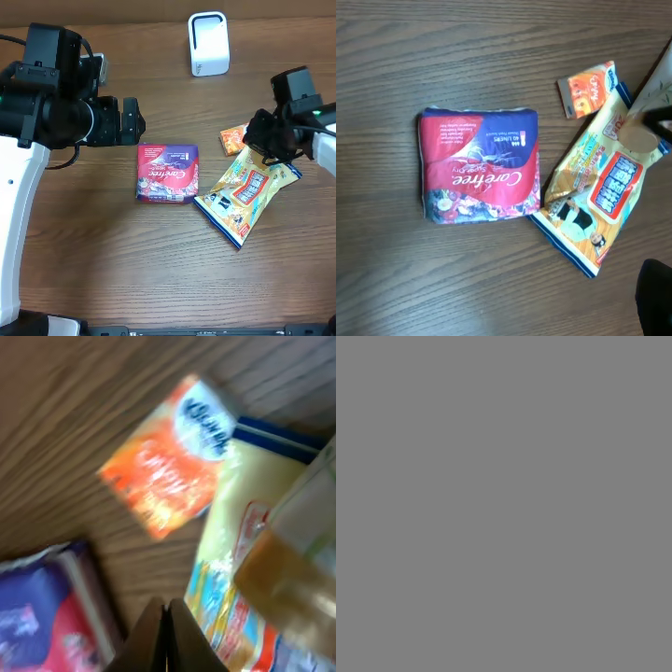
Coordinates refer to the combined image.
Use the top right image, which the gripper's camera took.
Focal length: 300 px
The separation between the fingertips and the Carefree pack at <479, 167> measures 0.23 metres.
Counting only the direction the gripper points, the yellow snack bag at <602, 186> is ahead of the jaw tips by 0.27 metres.
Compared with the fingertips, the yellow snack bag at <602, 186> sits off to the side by 0.17 metres right.
